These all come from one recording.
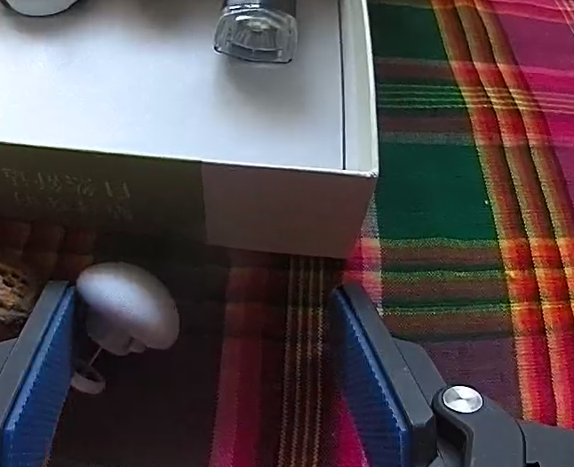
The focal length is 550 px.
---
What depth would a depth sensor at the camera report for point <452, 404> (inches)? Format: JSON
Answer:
{"result_in": 3.3}
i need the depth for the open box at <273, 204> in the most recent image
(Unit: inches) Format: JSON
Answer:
{"result_in": 4.8}
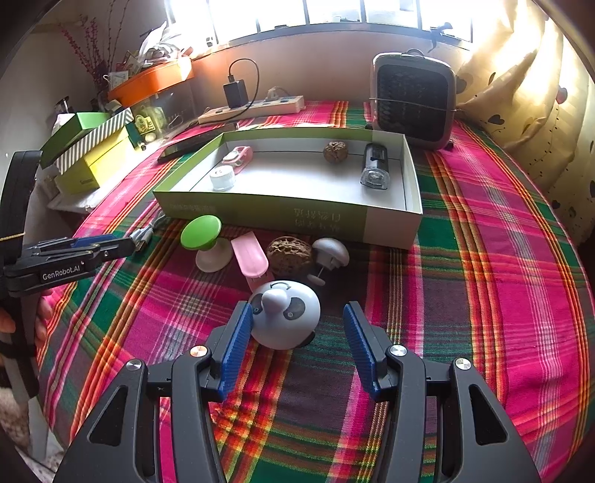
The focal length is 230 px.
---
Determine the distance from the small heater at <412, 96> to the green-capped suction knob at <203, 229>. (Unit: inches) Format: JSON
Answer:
{"result_in": 11.2}
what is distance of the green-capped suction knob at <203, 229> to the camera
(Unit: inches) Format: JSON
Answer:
{"result_in": 6.1}
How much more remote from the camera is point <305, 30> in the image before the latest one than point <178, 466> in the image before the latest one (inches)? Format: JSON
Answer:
{"result_in": 3.0}
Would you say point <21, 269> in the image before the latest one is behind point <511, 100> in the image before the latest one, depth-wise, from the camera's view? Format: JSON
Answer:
{"result": false}
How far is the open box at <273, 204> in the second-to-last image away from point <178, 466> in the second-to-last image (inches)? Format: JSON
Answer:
{"result_in": 2.5}
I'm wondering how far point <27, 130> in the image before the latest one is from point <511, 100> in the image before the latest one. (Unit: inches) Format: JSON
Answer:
{"result_in": 6.6}
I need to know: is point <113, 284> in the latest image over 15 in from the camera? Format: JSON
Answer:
{"result": false}
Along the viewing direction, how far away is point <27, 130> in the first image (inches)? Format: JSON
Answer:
{"result_in": 6.3}
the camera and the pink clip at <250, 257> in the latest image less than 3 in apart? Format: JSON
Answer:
{"result": false}
